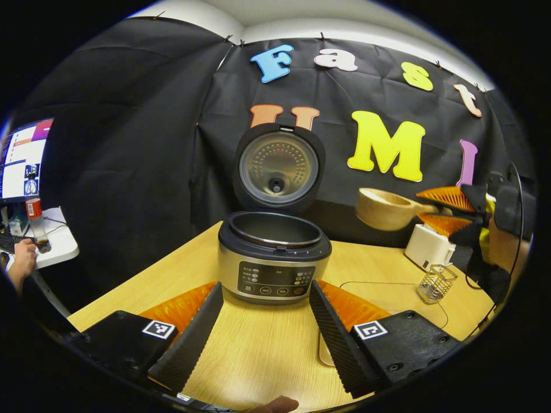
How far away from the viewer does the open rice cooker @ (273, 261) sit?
About 23.4 cm
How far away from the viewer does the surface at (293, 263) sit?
About 23.7 cm
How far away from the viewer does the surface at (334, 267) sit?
About 47.2 cm
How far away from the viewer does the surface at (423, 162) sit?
About 52.4 cm
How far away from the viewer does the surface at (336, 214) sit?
About 69.0 cm
